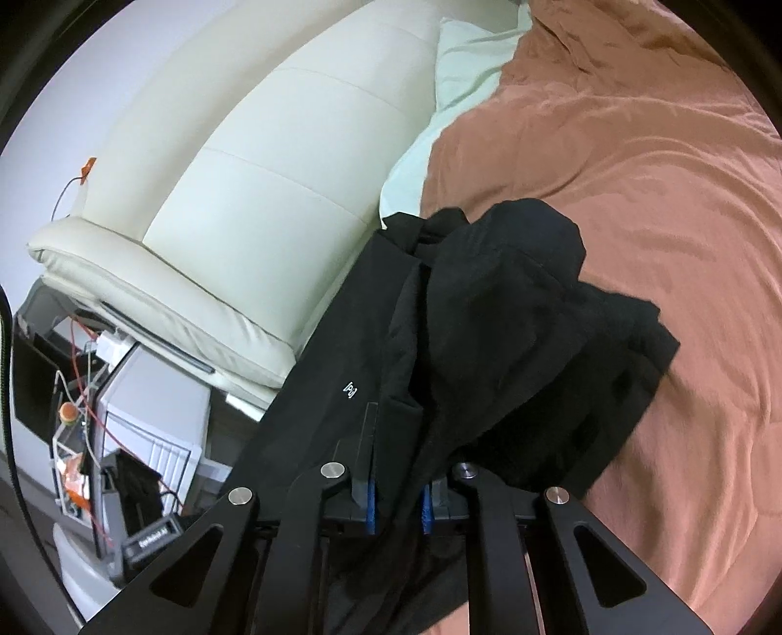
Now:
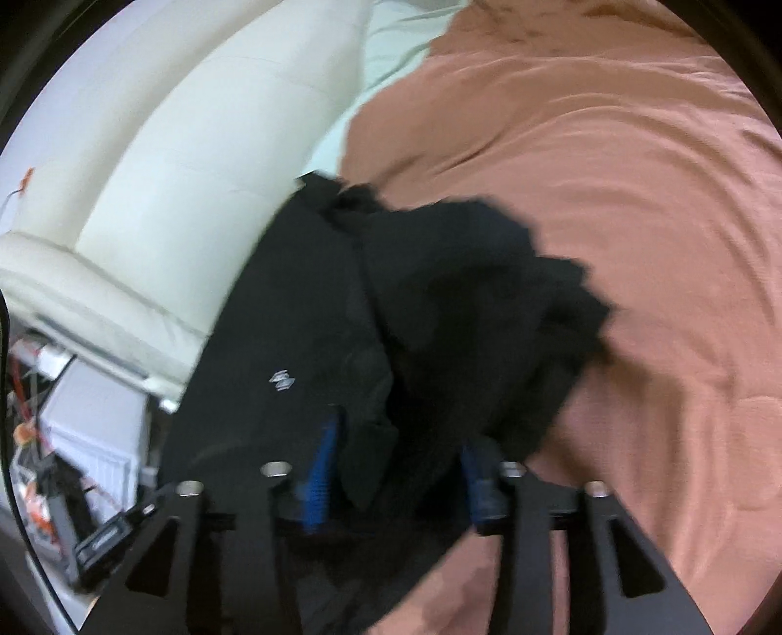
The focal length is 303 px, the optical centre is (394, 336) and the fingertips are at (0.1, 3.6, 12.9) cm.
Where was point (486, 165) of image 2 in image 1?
[570, 203]
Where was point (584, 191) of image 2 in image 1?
[655, 237]
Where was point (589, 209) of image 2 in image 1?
[658, 255]
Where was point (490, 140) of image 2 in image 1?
[571, 177]
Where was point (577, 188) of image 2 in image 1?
[649, 234]
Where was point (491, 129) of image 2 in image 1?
[572, 166]
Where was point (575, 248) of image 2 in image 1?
[646, 290]
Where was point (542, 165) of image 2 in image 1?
[618, 207]
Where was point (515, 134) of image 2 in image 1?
[594, 173]
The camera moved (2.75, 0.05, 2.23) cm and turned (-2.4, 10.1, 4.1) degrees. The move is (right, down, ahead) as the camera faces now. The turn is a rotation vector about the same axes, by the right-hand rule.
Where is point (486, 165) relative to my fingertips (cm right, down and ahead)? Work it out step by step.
In image 1: (570, 203)
Lens distortion: too large to triangulate
Depth by eye ≈ 17.2 cm
Right of the camera ≈ 6.1 cm
Down from the camera ≈ -11.4 cm
Offset = (right, down, depth) - fingertips = (6.1, -11.4, 17.2) - (0.1, 3.6, 12.9) = (6.0, -15.0, 4.3) cm
Is that point where the fingertips would close? no
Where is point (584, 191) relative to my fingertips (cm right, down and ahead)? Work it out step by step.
In image 1: (655, 237)
Lens distortion: too large to triangulate
Depth by eye ≈ 11.6 cm
Right of the camera ≈ 9.4 cm
Down from the camera ≈ -7.2 cm
Offset = (right, down, depth) - fingertips = (9.4, -7.2, 11.6) - (0.1, 3.6, 12.9) = (9.3, -10.8, -1.3) cm
Is that point where the fingertips would close? no
